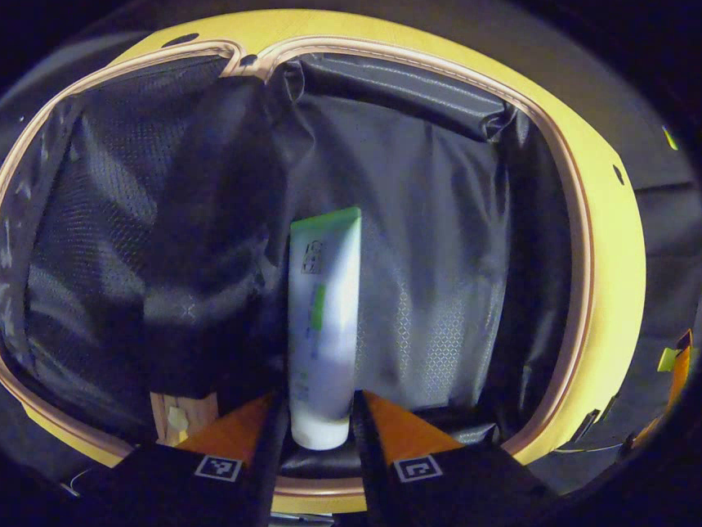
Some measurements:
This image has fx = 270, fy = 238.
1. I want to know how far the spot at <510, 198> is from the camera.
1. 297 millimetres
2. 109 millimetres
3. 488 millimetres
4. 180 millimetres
4. 180 millimetres
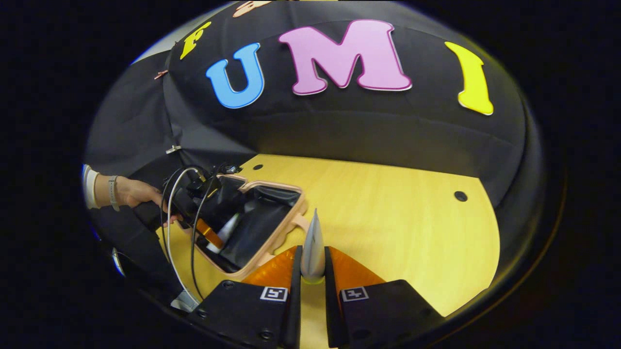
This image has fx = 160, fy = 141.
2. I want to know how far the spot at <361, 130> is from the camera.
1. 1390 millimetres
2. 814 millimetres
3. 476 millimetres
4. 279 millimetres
3. 476 millimetres
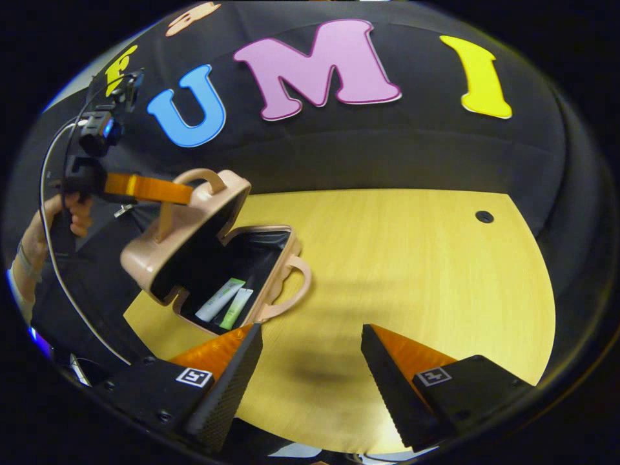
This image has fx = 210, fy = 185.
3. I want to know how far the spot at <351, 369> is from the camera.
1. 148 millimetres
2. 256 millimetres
2. 256 millimetres
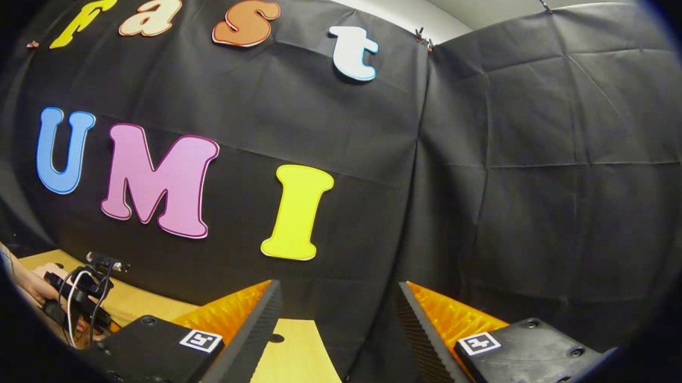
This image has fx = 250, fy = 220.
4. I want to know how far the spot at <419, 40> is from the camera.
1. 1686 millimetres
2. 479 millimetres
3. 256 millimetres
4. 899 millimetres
4. 899 millimetres
